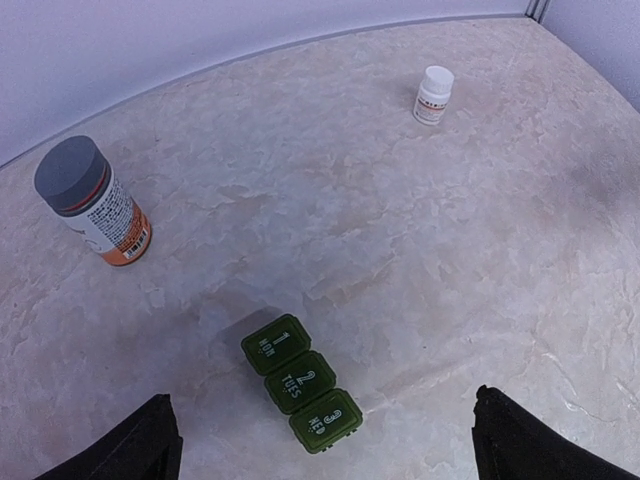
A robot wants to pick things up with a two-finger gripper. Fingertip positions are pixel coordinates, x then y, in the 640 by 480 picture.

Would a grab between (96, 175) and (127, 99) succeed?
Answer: No

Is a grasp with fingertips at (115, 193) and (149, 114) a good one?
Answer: No

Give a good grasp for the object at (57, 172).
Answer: [[48, 225], [121, 155]]

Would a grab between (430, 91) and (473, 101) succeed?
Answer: No

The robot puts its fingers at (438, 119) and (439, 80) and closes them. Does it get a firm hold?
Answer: Yes

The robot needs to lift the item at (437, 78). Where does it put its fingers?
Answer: [[409, 89], [456, 105]]

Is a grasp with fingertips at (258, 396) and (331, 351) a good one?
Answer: Yes

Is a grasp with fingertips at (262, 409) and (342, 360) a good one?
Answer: Yes

